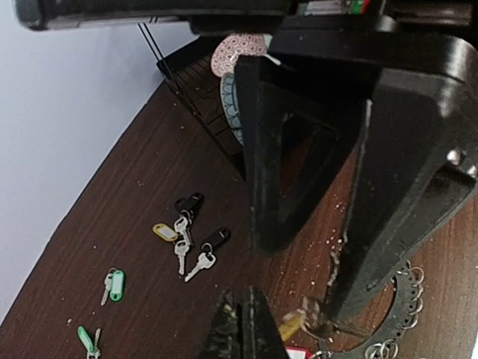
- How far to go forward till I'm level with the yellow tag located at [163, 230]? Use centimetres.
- Around 30.7 cm.
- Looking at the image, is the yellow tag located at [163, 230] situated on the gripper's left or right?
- Left.
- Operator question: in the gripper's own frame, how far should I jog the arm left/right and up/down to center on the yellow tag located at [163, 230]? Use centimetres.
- 12.1 cm to the left, then 25.1 cm down.
